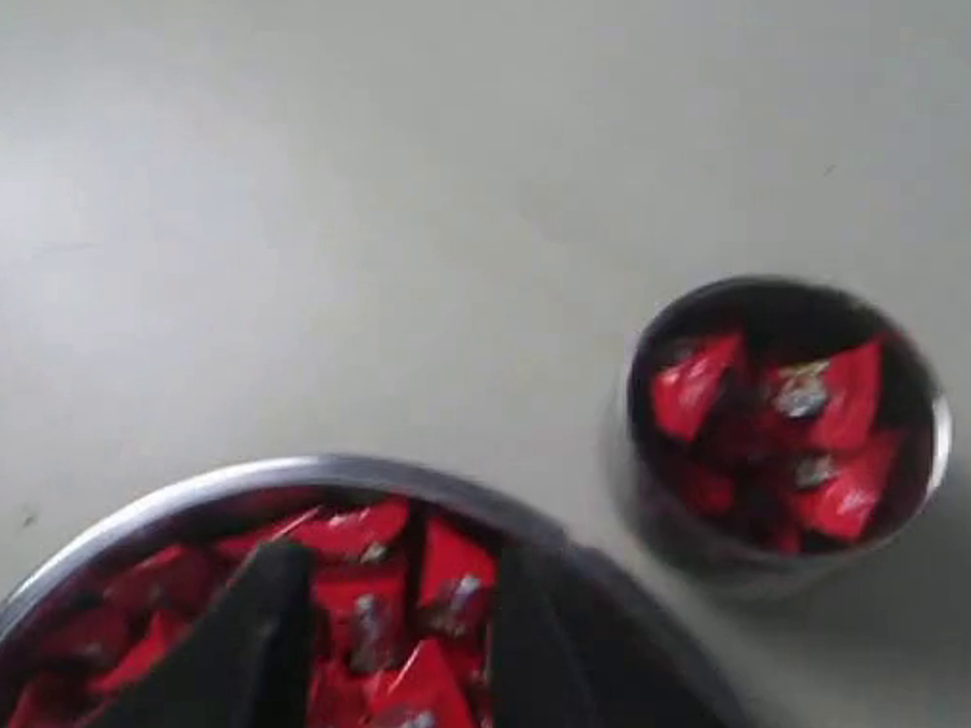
fingertip approach offset of the small steel cup @ (x=795, y=317) - 10.7cm
hand lateral shift for the small steel cup @ (x=795, y=317) - 9.2cm to the right
the small steel cup @ (x=795, y=317) up/down offset (gripper frame) - 0.3cm up
